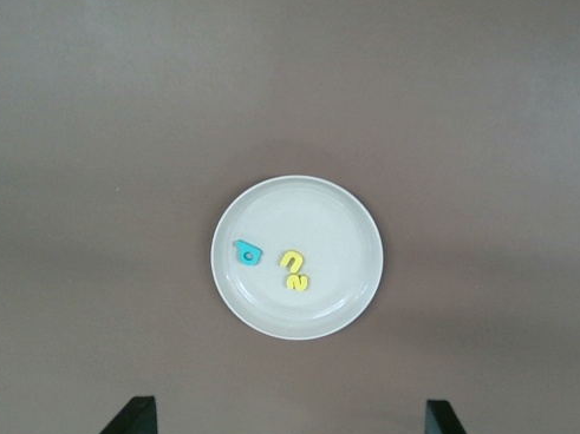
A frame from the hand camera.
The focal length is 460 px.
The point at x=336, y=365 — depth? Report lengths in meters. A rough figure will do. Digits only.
0.57
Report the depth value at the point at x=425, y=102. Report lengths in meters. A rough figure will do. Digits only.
0.51
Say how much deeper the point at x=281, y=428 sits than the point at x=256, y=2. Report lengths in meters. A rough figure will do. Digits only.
0.09
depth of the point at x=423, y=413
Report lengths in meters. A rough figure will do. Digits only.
0.58
